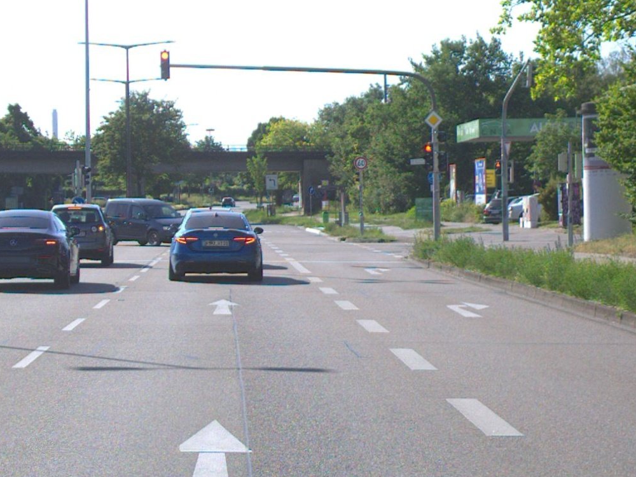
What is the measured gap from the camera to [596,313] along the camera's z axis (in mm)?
31395

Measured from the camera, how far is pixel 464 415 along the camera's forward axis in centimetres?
1597

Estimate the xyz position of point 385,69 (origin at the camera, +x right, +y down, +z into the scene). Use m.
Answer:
(1.98, -4.92, 63.86)

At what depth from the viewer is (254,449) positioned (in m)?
13.7

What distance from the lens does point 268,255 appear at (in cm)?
4374

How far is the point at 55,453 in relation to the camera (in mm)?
13279

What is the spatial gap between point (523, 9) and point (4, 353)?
104ft

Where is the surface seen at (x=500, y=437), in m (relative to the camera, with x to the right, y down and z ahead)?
(1.21, 1.31, 14.47)

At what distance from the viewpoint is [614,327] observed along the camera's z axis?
1099 inches

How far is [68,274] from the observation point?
128ft

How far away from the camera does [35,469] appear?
12.5 metres

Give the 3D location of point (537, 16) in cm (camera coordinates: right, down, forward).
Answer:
(507, -509, 5048)

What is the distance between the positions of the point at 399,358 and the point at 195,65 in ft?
139

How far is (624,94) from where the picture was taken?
57.1 metres

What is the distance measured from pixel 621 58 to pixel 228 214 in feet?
47.4
